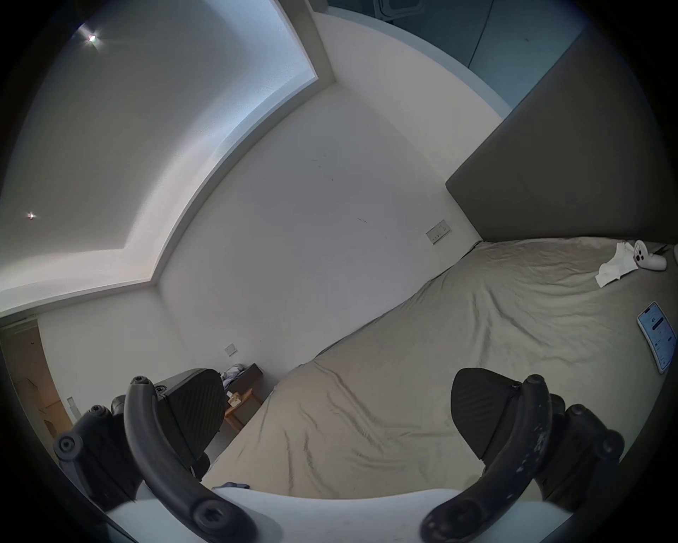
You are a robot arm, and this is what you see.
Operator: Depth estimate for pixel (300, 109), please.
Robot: Approx. 1.41m
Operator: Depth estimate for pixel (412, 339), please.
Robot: Approx. 0.84m
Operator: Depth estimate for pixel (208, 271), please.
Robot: Approx. 1.77m
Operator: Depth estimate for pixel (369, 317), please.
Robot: Approx. 1.49m
